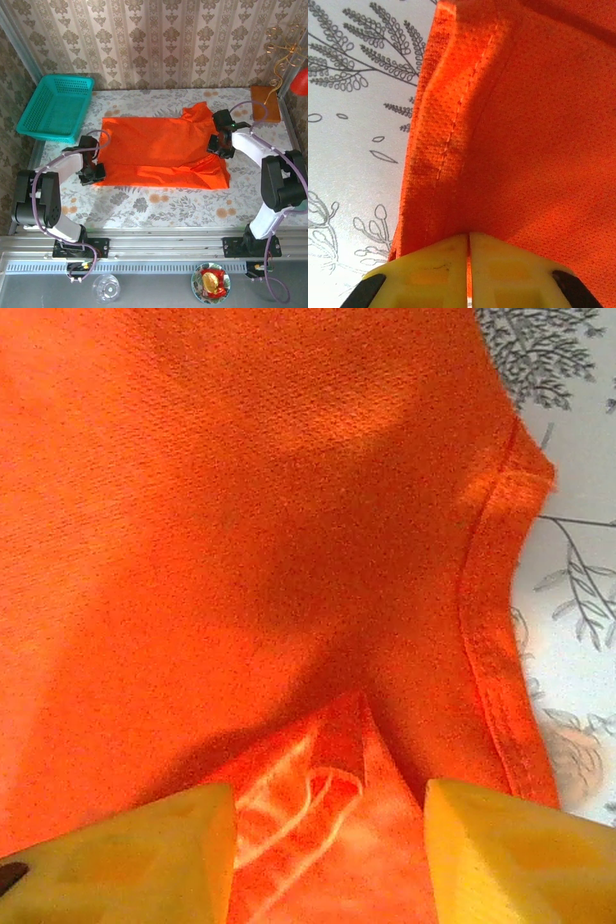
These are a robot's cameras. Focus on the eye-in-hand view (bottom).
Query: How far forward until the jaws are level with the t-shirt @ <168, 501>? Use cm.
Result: 6.5cm
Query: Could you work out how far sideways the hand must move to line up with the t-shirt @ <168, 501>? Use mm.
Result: left: 43mm
